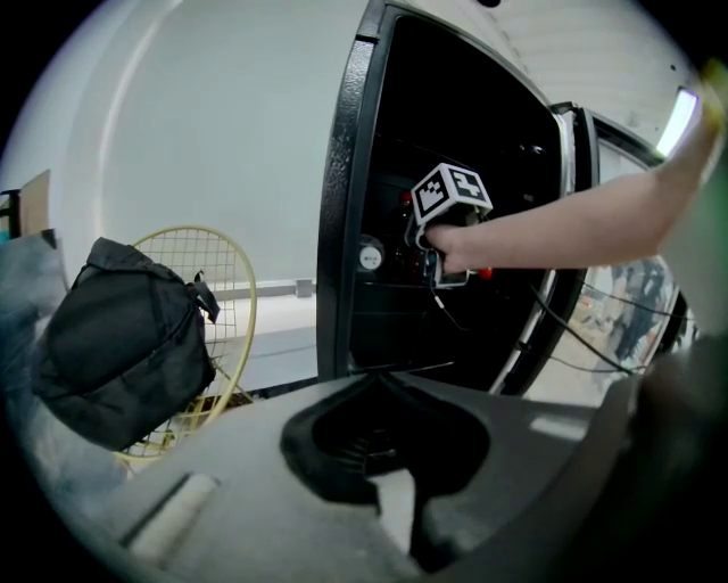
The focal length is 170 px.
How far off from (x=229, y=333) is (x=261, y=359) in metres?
0.142

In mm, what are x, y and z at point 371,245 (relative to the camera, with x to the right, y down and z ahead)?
(1, -64, 259)

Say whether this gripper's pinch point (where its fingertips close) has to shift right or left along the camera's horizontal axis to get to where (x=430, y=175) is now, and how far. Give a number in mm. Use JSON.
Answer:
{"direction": "right", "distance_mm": 68}

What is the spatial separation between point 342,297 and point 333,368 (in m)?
0.091

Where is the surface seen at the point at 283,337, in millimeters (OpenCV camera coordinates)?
(-280, 165, 505)

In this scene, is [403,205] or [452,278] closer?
[452,278]

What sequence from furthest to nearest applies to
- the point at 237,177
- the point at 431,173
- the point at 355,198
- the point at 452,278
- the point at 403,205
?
the point at 237,177, the point at 403,205, the point at 452,278, the point at 431,173, the point at 355,198

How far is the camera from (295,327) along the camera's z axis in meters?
0.520

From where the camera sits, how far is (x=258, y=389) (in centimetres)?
53.3

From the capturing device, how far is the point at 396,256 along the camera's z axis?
361mm

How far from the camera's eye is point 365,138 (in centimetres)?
11.5

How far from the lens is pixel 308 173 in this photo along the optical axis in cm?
59.5

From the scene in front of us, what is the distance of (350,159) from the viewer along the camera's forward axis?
0.119 m

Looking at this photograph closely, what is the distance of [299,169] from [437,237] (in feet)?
2.133

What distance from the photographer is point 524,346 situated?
0.245m

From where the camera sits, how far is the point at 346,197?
0.128 meters

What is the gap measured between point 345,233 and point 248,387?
28.19 inches

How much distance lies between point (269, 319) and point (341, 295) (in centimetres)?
50.4

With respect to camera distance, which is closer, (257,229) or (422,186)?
(422,186)

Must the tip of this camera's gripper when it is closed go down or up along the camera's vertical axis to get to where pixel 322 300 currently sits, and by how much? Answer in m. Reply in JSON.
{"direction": "up", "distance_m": 0.041}

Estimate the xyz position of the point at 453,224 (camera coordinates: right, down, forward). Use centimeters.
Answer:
(11.0, -8.3, 20.9)

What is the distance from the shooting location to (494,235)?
156mm

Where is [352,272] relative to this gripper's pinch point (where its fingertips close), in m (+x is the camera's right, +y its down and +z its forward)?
(-0.025, -0.066, 0.042)

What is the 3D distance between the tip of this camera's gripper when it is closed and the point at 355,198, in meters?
0.129

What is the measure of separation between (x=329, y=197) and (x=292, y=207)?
0.613m

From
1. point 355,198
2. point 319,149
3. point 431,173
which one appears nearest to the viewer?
point 355,198

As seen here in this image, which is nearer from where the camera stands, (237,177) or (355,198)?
(355,198)
